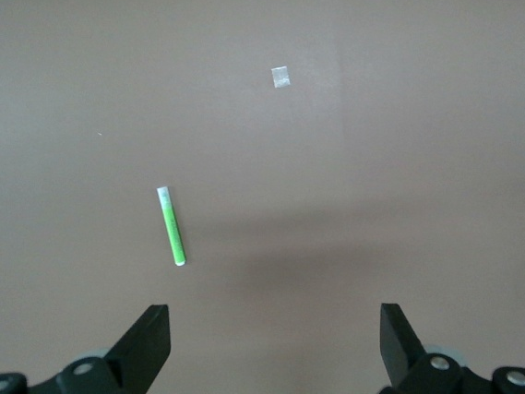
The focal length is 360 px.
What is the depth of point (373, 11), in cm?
54.7
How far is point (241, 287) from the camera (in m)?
0.600
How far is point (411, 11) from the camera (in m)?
0.547
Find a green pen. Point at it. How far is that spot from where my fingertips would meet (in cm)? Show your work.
Where the fingertips would meet: at (275, 311), depth ≈ 16.4 cm
Green pen: at (173, 226), depth ≈ 58.1 cm
Ahead = object depth − fingertip depth = 58.1 − 16.4 = 41.7 cm
Right of the fingertips ≈ -19.3 cm
Down from the fingertips ≈ 1.9 cm
Total distance = √(ahead² + right² + down²) = √(41.7² + (-19.3)² + 1.9²) = 46.0 cm
